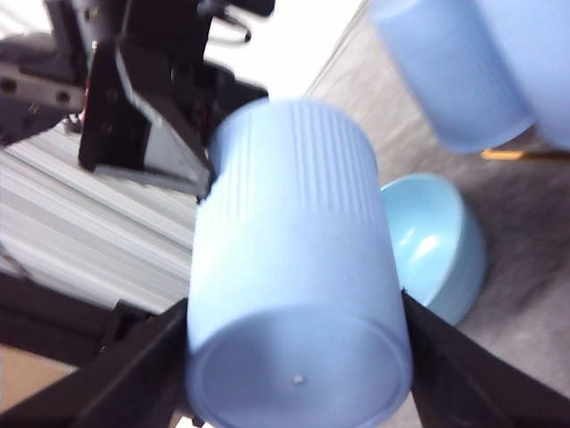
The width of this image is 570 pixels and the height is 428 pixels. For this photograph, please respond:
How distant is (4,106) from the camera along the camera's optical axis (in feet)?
0.715

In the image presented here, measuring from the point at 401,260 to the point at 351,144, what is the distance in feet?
0.656

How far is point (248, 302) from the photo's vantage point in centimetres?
9.0

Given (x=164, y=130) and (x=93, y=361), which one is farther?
(x=164, y=130)

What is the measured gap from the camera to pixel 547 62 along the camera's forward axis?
0.178 m

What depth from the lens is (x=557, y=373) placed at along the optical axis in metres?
0.197

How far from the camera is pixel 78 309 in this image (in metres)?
0.426

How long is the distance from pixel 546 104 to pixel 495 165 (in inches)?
4.33

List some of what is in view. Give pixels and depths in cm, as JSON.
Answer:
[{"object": "cup", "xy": [295, 296], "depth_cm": 8.9}]

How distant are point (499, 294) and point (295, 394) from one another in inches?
7.67

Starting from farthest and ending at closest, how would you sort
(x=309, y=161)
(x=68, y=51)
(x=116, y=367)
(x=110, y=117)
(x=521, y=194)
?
(x=521, y=194)
(x=68, y=51)
(x=110, y=117)
(x=309, y=161)
(x=116, y=367)

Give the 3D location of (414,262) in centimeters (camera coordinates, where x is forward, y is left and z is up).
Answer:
(29.9, -9.6, -3.6)

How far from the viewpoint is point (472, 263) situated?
0.745 ft

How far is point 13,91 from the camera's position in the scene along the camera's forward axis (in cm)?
21.2

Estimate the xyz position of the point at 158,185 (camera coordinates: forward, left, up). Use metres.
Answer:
(0.160, 0.050, 0.011)

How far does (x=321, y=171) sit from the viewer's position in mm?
111

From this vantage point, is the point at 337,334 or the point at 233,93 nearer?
the point at 337,334

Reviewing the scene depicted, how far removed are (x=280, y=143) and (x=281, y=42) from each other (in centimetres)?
91.9
